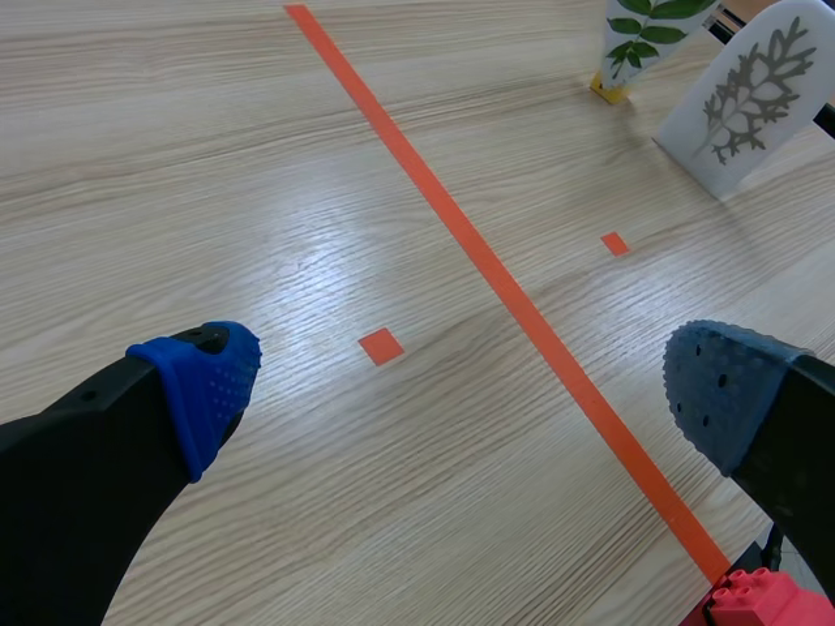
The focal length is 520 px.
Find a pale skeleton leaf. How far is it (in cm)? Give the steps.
Position in the image: (750, 91)
Edges: (720, 53), (801, 128)
Span in the image = √((801 − 720)² + (128 − 53)²) = 110 px
Actual span ≈ 8.8 cm
Distance = focal length × actual span ÷ span in the image = 520 × 8.8 ÷ 110 = 41.6 cm
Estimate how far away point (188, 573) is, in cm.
22.5
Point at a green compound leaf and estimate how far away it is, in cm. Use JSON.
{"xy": [642, 24], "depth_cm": 41.3}
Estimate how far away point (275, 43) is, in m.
0.41
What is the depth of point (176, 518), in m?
0.23
